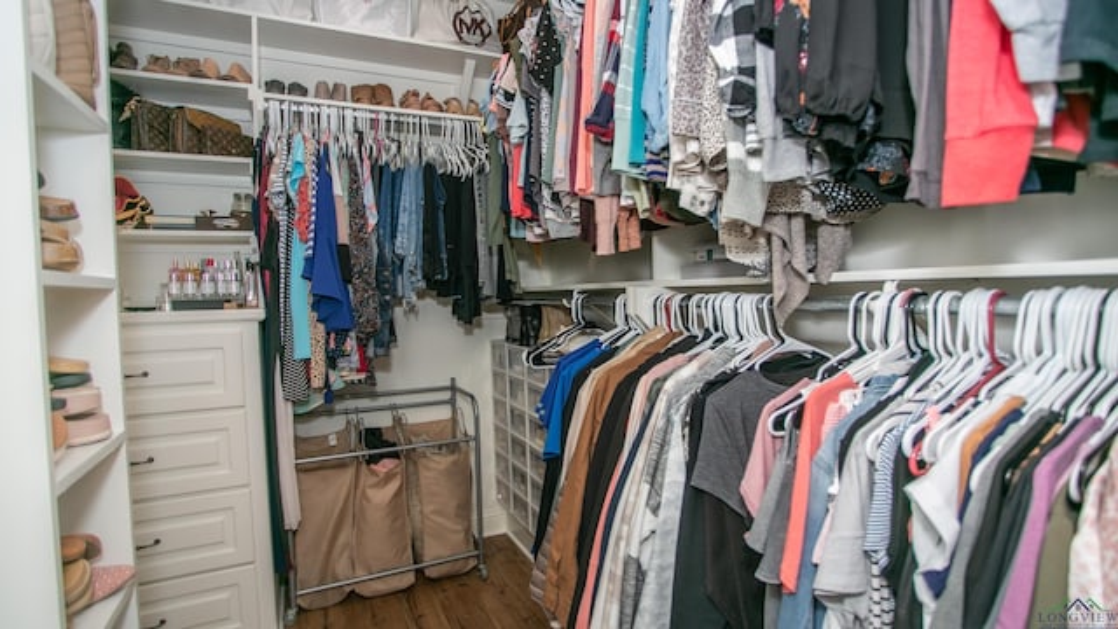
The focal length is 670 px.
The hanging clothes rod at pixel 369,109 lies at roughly 258.0 cm from the camera.
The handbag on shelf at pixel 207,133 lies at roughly 243.6 cm from the camera.
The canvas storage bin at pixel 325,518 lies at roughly 257.6 cm from the camera.
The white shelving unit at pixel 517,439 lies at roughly 294.0 cm from the camera.
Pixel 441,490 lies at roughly 277.8 cm from the camera.
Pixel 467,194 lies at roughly 267.1 cm from the camera.
